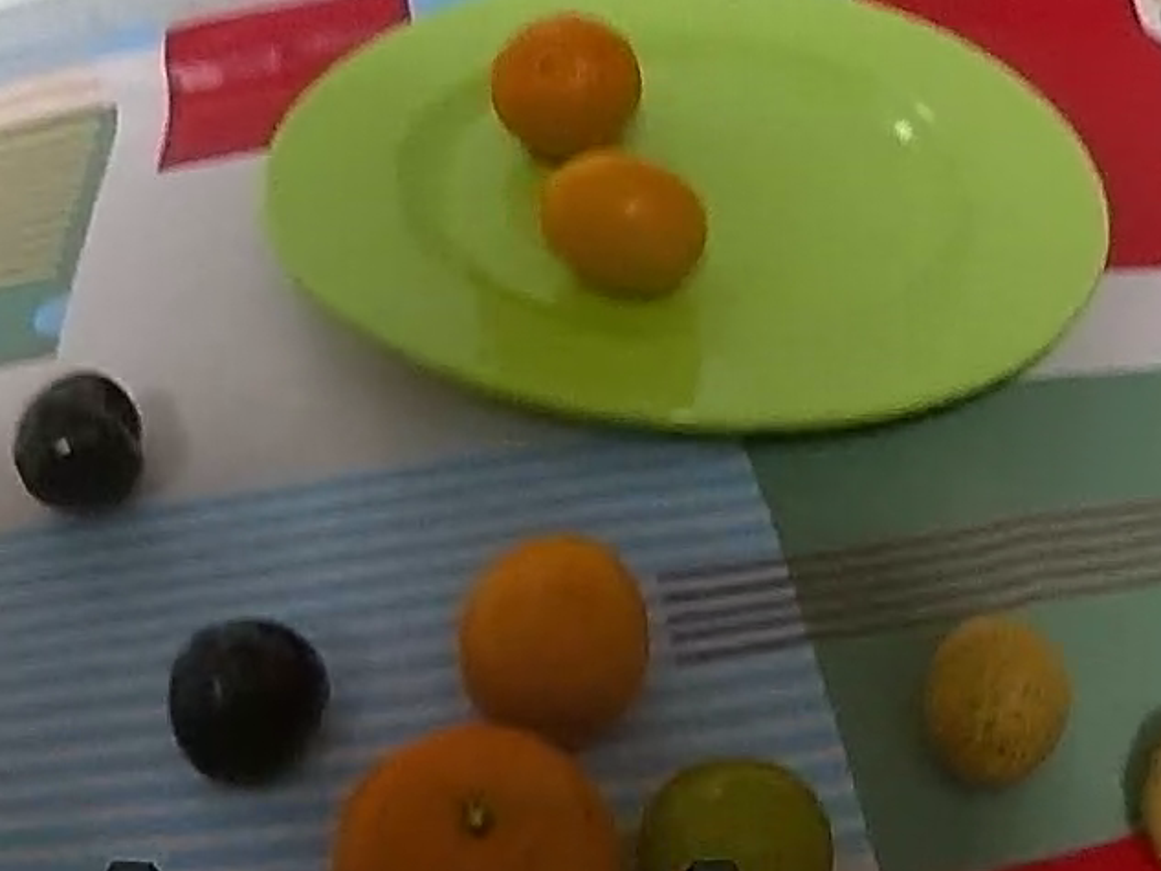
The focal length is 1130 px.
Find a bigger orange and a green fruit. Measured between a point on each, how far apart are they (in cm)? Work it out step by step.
Bigger orange: pixel (479, 864), depth ≈ 14.4 cm
Green fruit: pixel (754, 815), depth ≈ 15.2 cm
Gap in the image plane ≈ 4.0 cm
Depth gap = 15.2 - 14.4 = 0.8 cm
Total distance = √(gap in the image plane² + depth gap²) = √(4.0² + 0.8²) = 4.1 cm
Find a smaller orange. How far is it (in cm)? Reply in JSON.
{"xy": [562, 87], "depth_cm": 26.8}
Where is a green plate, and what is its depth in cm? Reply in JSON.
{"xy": [908, 219], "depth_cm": 25.6}
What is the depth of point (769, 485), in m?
0.218
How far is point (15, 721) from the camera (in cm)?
20.6
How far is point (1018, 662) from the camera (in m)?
0.160
